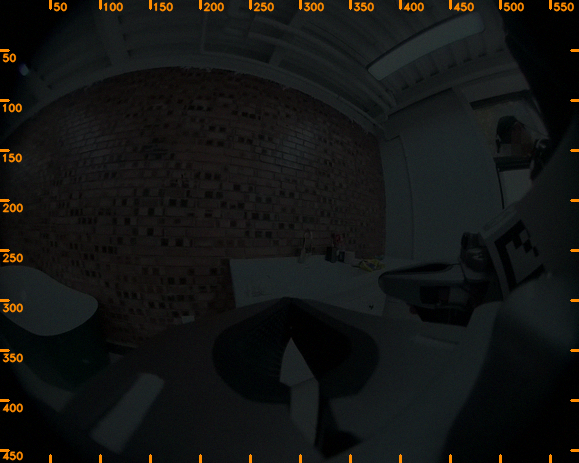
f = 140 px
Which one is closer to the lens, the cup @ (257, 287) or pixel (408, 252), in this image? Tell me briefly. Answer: The cup @ (257, 287), I think.
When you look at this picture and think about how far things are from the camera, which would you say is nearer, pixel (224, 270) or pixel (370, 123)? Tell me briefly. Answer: Pixel (224, 270), I think.
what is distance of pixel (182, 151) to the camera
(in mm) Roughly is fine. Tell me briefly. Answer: I'd estimate 677 mm.
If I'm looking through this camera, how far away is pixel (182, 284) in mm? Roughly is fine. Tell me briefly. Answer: That's 694 mm.
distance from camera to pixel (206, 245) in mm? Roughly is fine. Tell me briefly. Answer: Maybe 767 mm.
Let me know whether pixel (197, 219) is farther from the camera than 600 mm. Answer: Yes.
